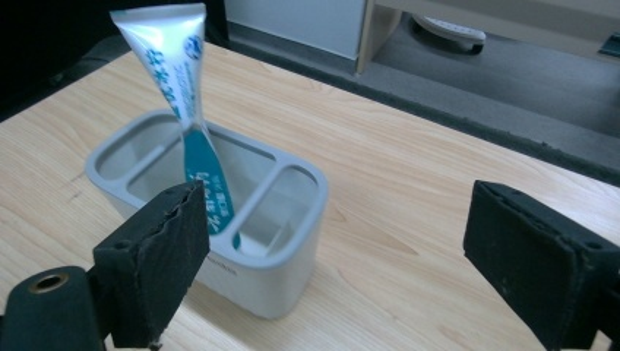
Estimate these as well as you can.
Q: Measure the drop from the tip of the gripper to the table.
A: 176 mm
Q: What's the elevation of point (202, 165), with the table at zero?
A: 109 mm
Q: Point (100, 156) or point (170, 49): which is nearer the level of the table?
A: point (100, 156)
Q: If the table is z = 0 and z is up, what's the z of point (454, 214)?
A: 0 mm
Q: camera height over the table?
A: 267 mm
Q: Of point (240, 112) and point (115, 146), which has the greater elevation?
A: point (115, 146)
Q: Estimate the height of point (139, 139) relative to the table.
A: 99 mm
